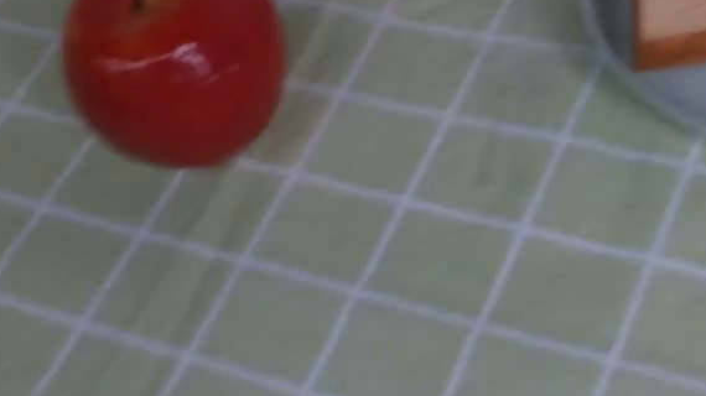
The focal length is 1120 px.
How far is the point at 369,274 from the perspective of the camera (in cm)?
40.2

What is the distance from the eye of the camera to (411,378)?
14.67 inches

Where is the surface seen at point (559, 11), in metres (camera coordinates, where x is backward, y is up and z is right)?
(-0.445, 0.074, 0.082)

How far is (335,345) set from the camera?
0.389 m

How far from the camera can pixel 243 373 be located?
0.393 meters

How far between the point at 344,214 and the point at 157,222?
7.6cm

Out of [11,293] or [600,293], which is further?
[11,293]

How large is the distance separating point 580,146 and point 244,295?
0.134 metres

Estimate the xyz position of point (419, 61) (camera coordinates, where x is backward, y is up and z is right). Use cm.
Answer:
(-45.3, 5.5, 2.7)

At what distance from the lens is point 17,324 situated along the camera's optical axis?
1.426 ft

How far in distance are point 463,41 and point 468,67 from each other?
0.014m

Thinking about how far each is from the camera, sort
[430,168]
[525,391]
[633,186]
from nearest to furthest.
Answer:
[525,391] < [633,186] < [430,168]

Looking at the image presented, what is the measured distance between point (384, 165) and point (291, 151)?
0.040 metres

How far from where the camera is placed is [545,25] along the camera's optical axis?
44.4cm

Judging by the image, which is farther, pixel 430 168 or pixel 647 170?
pixel 430 168

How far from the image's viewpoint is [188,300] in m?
0.418

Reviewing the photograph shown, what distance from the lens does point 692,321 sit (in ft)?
1.161

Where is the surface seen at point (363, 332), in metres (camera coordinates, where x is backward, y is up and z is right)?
(-0.389, -0.047, 0.004)

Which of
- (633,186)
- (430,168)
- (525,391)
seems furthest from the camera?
(430,168)

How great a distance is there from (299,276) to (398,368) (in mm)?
56

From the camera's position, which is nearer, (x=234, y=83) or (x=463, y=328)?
(x=463, y=328)

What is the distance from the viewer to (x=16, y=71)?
1.700 feet

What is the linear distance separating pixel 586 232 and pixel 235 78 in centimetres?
13.7
